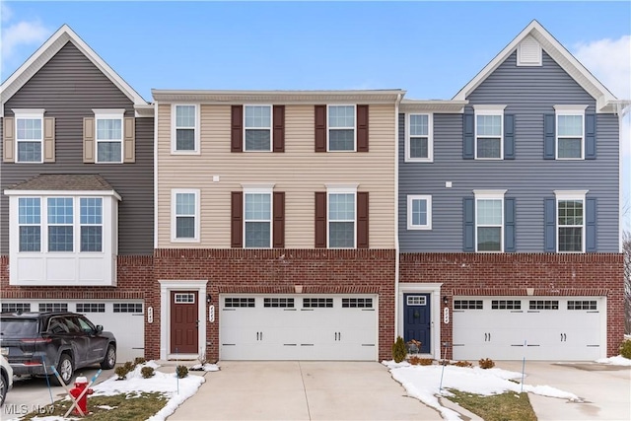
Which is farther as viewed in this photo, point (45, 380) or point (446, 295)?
point (446, 295)

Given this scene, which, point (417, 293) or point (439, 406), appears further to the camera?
point (417, 293)

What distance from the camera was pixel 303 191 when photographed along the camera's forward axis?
717 inches

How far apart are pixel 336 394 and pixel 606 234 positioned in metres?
11.2

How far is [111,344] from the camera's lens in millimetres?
17156

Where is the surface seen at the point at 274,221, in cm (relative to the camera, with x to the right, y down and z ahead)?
(-125, 33, 1812)

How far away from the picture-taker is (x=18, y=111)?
18891 millimetres

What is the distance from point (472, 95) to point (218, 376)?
11752 mm

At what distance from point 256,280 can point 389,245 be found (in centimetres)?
419

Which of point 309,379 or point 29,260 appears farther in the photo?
point 29,260

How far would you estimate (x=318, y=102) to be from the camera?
18250 millimetres

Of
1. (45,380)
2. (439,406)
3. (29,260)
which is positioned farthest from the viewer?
(29,260)

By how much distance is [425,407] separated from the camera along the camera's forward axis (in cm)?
1188

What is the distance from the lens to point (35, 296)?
60.3ft

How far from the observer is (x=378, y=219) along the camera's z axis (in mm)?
18125

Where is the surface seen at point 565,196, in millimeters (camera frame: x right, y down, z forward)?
(8035, -444, 19047)

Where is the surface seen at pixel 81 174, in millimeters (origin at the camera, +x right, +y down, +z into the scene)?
(-7479, -1165, 18922)

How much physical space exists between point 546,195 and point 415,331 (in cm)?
609

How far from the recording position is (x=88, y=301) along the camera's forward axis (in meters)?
18.6

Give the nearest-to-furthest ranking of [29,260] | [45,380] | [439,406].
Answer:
[439,406] < [45,380] < [29,260]

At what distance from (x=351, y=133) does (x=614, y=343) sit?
34.9 ft

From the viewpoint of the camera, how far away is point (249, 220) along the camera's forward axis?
18141 millimetres

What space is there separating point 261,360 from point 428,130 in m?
8.99
